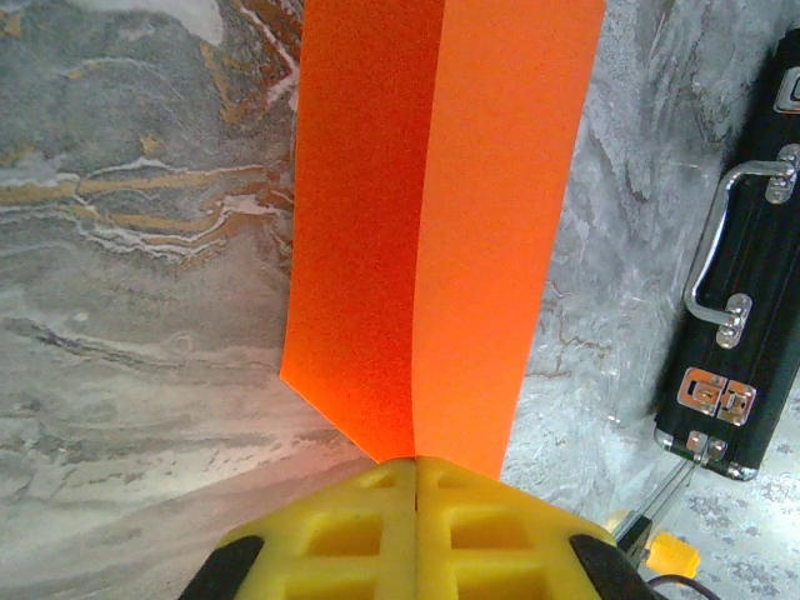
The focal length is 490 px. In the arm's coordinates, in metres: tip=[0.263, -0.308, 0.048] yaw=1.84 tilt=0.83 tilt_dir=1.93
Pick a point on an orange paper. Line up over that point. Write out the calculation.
Orange paper: pixel (398, 205)
Spot straight below the gripper: (306, 414)
Offset right in the picture ≈ 0.004 m
Offset up in the picture ≈ 0.051 m
Picture right, in the arm's axes = (cos(yaw), sin(yaw)) = (cos(1.84), sin(1.84)) = (-0.266, 0.964)
Picture up, in the arm's axes = (-sin(yaw), cos(yaw)) = (-0.964, -0.266)
Move = offset right × picture right + offset up × picture up = 0.004 × (-0.266, 0.964) + 0.051 × (-0.964, -0.266) = (-0.050, -0.010) m
Goal = tip + move = (0.263, -0.308) + (-0.050, -0.010) = (0.213, -0.318) m
Distance to move = √((-0.050)² + (-0.010)²) = 0.051 m
Lined up before the move (within 0.02 m)? 0.051 ≥ 0.02, so no
